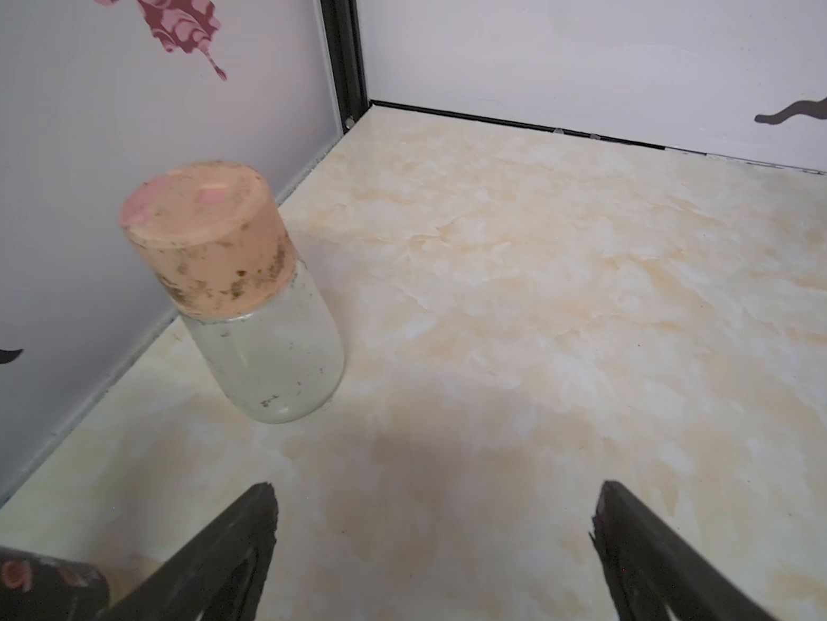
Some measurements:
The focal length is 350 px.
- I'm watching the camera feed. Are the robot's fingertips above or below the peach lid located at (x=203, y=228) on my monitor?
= below
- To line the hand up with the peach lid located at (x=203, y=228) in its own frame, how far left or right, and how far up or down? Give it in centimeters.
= left by 7.6 / up by 5.6
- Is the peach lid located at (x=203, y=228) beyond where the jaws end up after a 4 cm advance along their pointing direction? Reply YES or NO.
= YES
